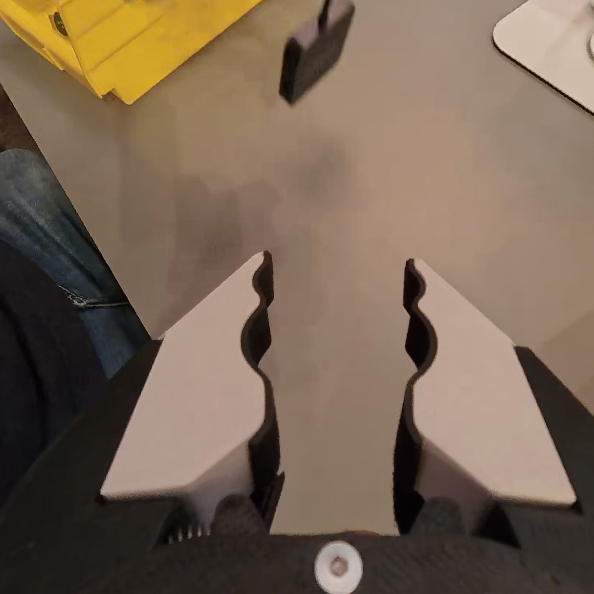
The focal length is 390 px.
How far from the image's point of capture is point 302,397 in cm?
27.7

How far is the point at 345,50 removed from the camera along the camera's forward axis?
389 millimetres

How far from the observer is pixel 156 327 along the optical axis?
315mm

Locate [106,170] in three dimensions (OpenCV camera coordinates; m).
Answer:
(-0.168, -0.114, 0.378)

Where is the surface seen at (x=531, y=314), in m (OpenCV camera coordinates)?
(0.173, 0.013, 0.270)

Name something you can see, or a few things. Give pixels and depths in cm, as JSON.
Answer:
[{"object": "yellow bin", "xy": [111, 41], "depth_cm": 34.7}, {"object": "grey table", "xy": [426, 184], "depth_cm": 32.2}, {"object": "small black switch box", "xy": [314, 52], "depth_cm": 24.3}]

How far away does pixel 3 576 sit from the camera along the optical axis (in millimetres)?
56

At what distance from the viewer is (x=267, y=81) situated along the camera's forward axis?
389 millimetres

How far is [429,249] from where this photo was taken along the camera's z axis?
0.301 m

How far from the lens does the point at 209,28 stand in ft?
1.325

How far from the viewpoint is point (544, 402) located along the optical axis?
0.239 feet

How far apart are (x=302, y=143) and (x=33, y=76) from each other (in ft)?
0.983

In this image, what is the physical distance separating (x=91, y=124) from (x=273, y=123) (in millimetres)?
177
